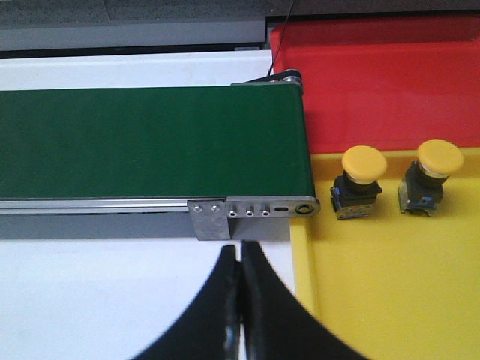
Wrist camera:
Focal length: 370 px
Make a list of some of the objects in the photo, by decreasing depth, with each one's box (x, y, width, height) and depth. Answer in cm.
green conveyor belt: [0, 84, 315, 116], 35.4 cm
yellow bin: [291, 148, 189, 212], 33.1 cm
yellow push button: [418, 140, 46, 37], 32.3 cm
yellow push button: [342, 146, 45, 38], 32.0 cm

